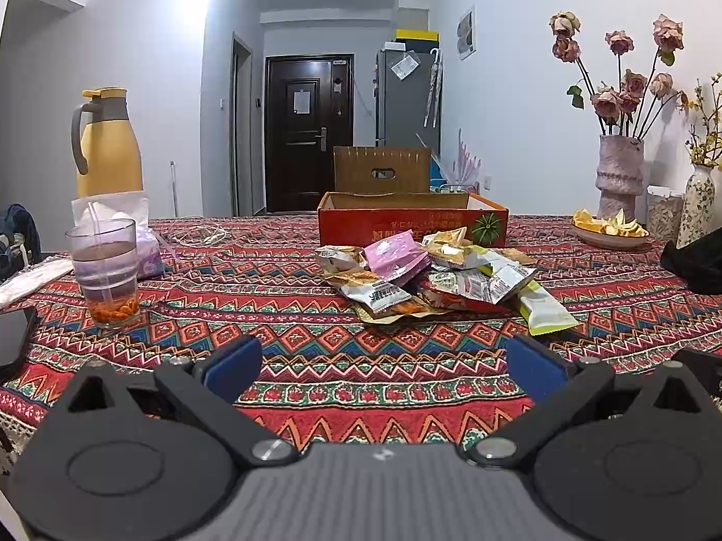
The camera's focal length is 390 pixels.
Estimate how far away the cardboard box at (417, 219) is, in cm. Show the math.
Real size ~ 32.6 cm
Edges: (318, 219), (507, 220)
Size in the image = sqrt((507 - 318)**2 + (220 - 219)**2) = 189 px
Depth = focal length * real size / size in the image = 390 * 32.6 / 189 = 67.3 cm
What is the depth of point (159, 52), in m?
2.430
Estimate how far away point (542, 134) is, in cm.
152.1
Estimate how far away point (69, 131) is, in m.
2.443
